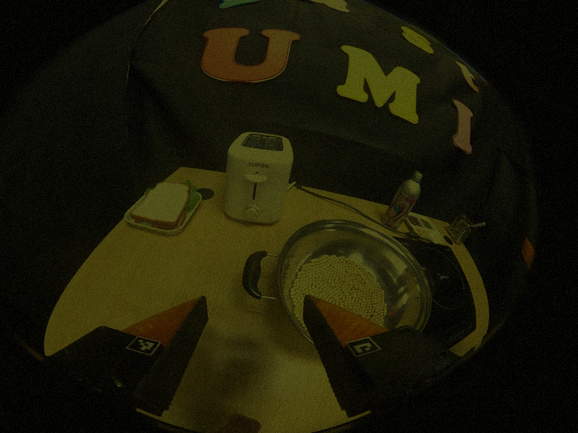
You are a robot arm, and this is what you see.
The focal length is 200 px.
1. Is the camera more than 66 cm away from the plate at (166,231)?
No.
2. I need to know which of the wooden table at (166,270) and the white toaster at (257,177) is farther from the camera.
The white toaster.
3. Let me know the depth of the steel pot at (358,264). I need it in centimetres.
Roughly 33.5 cm.
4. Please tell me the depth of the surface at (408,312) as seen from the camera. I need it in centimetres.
Roughly 23.2 cm.
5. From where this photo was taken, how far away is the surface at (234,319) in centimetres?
Roughly 21.1 cm.
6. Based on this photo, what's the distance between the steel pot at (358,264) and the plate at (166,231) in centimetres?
Roughly 35.5 cm.
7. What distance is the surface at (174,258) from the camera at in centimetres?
Roughly 26.2 cm.
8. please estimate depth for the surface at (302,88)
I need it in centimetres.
Roughly 46.7 cm.
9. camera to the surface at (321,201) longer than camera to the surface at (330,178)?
No.
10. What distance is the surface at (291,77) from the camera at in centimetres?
Roughly 43.9 cm.
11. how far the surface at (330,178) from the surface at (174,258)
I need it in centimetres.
Roughly 55.8 cm.
